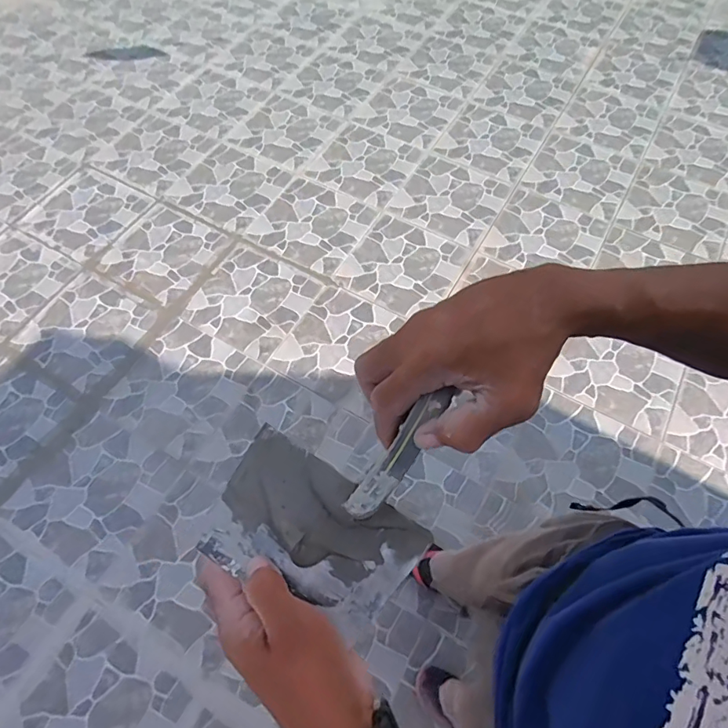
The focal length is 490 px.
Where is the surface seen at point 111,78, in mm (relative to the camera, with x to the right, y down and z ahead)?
(-1055, -1196, 2036)

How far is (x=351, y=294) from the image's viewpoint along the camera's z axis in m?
1.698

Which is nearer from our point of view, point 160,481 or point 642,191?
point 160,481

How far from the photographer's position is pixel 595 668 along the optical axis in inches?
13.60

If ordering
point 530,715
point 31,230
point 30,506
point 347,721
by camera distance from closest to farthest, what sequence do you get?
point 347,721 → point 530,715 → point 30,506 → point 31,230

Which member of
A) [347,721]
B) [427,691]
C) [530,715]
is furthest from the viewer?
[427,691]

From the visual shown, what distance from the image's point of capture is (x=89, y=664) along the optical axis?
121.1 centimetres

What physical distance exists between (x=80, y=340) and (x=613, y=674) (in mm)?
1690

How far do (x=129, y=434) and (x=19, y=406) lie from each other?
0.357 metres

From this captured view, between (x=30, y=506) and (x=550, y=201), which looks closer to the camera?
(x=30, y=506)

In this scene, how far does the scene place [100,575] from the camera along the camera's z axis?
51.11 inches

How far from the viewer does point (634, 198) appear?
200.4cm

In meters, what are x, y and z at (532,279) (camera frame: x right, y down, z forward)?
(0.100, -0.050, 0.288)

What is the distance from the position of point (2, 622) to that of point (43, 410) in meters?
0.573

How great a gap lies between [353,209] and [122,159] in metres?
0.924

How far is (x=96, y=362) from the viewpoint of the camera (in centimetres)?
156.0

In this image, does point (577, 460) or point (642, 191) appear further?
point (642, 191)

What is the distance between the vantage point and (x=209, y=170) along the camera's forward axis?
184.0 centimetres

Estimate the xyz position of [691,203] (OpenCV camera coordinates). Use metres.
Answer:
(1.371, -0.671, 2.037)

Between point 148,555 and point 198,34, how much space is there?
223.6cm

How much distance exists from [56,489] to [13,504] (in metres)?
0.114

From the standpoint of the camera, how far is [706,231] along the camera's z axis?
6.433ft

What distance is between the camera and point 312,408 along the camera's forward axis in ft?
5.027
